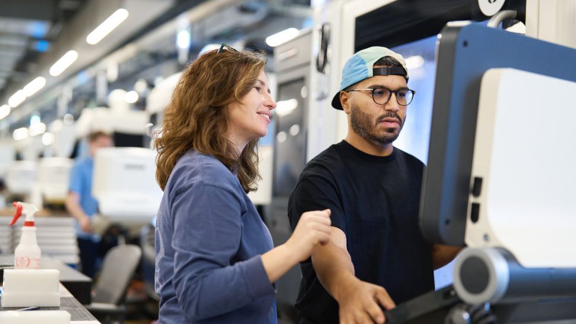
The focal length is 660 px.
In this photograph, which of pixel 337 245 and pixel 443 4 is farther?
pixel 443 4

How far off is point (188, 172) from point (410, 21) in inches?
50.5

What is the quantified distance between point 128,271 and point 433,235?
8.12 ft

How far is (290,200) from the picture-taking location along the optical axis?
1825 mm

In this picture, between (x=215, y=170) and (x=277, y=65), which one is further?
(x=277, y=65)

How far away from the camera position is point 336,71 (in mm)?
2828

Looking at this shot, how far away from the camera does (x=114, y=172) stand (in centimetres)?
497

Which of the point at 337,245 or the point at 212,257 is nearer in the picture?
the point at 212,257

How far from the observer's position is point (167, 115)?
1.53m

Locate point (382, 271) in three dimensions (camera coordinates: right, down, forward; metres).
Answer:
(0.24, 0.28, 1.67)

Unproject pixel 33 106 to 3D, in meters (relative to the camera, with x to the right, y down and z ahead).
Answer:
(-6.95, -1.51, 17.94)

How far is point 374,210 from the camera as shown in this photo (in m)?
1.70

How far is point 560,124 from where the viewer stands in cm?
121

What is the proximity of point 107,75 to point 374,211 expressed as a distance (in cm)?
1309

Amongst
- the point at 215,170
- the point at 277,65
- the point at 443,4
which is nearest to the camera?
the point at 215,170

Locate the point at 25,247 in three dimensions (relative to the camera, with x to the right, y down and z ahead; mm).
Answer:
(-805, 260, 2012)

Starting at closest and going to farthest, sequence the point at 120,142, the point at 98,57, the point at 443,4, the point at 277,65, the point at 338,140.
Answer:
1. the point at 443,4
2. the point at 338,140
3. the point at 277,65
4. the point at 120,142
5. the point at 98,57

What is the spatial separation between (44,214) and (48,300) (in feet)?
11.2

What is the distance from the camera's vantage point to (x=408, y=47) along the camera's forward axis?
8.04 feet

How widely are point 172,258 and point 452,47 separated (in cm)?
70

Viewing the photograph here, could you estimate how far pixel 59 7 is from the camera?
9102 millimetres

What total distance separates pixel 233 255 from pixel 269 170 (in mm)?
2560

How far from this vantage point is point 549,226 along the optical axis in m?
1.17
